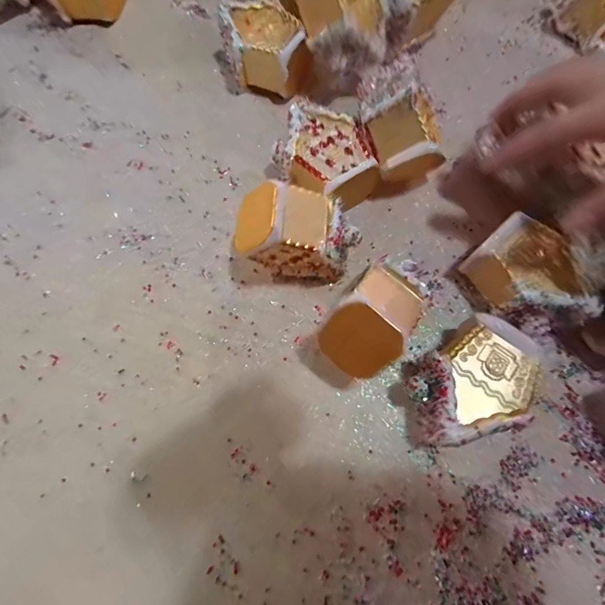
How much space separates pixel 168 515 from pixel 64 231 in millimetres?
231

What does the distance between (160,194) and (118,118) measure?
9.1 cm

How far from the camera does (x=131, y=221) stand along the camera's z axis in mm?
304

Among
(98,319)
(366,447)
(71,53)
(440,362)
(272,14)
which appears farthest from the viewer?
(71,53)

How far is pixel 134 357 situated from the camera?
27.1cm

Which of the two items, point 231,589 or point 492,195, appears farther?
point 492,195

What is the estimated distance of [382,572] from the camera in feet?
0.76

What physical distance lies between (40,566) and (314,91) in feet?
1.37

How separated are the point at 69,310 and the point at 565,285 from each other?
354mm

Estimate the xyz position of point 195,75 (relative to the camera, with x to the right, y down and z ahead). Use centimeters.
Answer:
(-10.2, -21.7, 35.3)

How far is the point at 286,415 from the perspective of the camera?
0.26 meters

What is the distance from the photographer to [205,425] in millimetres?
255

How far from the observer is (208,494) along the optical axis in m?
0.24

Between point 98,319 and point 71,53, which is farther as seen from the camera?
point 71,53

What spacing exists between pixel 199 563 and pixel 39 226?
0.920 ft

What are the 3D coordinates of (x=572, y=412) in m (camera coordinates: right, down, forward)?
(0.189, 0.077, 0.258)

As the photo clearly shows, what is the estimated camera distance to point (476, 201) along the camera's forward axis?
0.31 m

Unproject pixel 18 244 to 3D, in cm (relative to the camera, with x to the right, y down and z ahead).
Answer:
(-23.0, -4.7, 29.8)

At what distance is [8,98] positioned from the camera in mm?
342

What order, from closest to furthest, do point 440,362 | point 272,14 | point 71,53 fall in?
point 440,362 < point 272,14 < point 71,53

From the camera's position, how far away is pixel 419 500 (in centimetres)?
24.3

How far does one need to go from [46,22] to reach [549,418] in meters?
0.57

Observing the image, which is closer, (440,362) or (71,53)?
(440,362)
